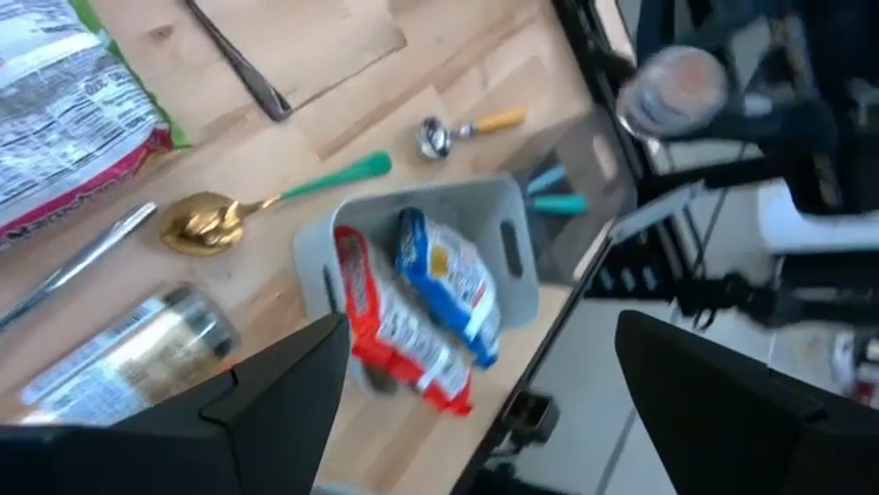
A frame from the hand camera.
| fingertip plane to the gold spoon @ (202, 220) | 171 millimetres |
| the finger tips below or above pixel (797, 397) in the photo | above |
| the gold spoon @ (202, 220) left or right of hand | left |
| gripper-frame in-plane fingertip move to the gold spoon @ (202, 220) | left 162 millimetres and down 21 millimetres |
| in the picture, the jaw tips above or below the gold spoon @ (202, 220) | below |
